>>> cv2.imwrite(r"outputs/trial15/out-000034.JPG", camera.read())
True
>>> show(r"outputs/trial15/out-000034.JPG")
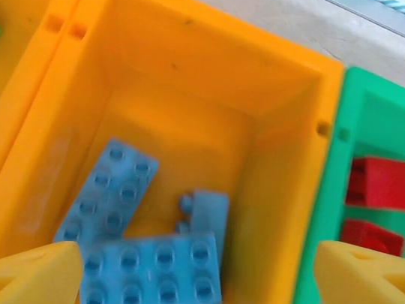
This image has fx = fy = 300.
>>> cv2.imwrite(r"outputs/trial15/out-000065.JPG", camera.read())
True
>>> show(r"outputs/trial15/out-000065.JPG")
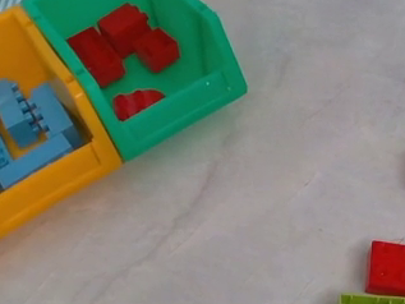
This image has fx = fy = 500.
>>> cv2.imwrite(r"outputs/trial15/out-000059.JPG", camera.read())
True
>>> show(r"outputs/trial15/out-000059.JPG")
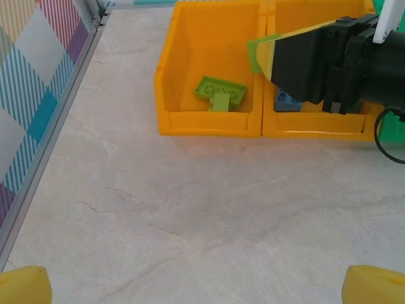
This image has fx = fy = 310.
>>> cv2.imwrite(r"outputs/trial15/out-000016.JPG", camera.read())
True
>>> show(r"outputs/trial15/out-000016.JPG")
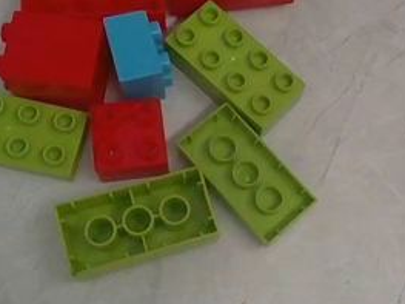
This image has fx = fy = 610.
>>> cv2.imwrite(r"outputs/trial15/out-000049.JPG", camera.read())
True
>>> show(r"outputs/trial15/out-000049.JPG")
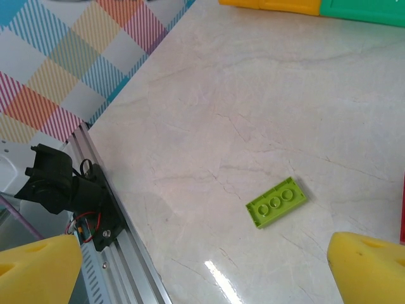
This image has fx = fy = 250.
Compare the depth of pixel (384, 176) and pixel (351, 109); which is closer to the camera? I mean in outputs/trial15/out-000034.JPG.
Pixel (351, 109)

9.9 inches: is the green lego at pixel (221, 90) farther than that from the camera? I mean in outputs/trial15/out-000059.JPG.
Yep

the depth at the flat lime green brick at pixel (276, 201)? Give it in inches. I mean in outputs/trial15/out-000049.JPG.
11.2 inches

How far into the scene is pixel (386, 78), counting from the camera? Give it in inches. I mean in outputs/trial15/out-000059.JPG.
9.4 inches

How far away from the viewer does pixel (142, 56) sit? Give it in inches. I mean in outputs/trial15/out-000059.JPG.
19.5 inches

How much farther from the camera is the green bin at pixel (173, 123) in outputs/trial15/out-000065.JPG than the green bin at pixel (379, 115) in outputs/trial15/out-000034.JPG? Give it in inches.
9.9 inches

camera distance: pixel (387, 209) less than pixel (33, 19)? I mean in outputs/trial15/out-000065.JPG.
Yep

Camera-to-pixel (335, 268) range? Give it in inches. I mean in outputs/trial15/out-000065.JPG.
13.9 inches

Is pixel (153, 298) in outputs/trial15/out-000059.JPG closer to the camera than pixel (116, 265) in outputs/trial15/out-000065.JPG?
Yep

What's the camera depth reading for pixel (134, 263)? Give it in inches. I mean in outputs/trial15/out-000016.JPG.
11.0 inches

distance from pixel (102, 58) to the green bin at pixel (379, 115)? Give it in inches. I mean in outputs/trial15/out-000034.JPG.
5.7 inches

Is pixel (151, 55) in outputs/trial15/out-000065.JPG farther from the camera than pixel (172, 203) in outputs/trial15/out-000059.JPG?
Yep

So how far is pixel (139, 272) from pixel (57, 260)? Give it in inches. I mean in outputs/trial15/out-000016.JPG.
1.4 inches

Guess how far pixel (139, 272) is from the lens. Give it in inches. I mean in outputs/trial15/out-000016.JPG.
11.0 inches

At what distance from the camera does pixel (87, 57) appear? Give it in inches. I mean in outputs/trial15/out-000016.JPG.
10.9 inches

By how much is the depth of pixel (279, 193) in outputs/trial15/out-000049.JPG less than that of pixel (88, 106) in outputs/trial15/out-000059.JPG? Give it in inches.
6.5 inches

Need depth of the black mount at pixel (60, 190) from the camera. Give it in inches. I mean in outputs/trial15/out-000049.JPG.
15.2 inches

